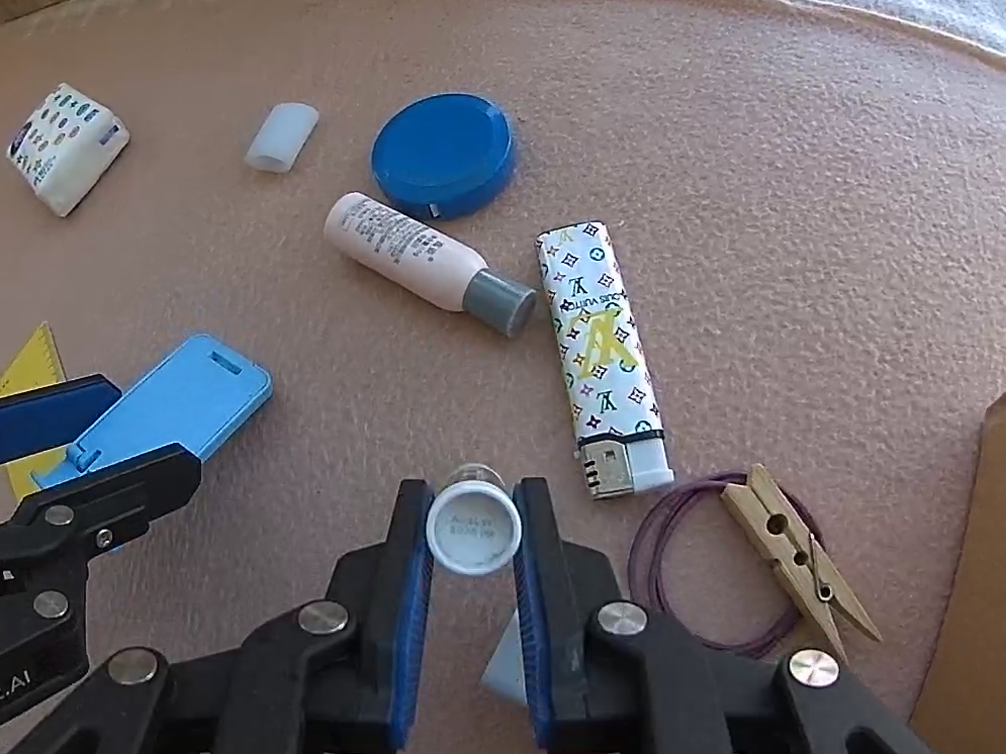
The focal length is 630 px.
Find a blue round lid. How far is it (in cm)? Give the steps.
Location: (443, 154)
Opposite edges: (374, 173), (512, 139)
Span in the image = √((512 - 374)² + (173 - 139)²) = 142 px
Physical span ≈ 4.9 cm
Depth = focal length × physical span / span in the image = 630 × 4.9 / 142 = 21.7 cm
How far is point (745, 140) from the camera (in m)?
0.198
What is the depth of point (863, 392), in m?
0.157
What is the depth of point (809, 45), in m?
0.209
